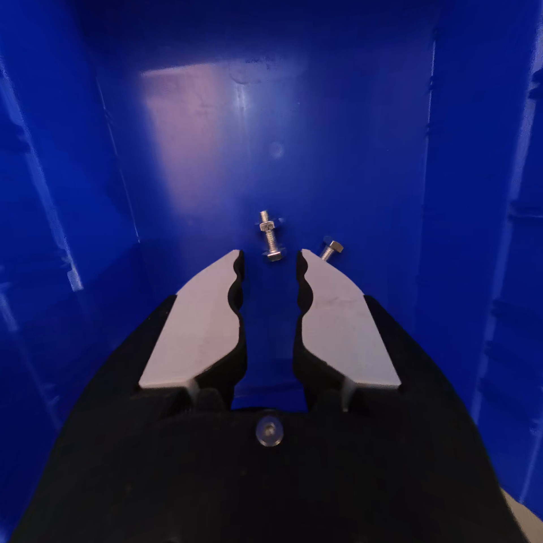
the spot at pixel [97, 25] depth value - 0.116 meters
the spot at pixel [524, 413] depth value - 0.105 meters
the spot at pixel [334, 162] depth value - 0.138 meters
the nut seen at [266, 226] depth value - 0.131 meters
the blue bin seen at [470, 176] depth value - 0.114 meters
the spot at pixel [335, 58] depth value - 0.123 meters
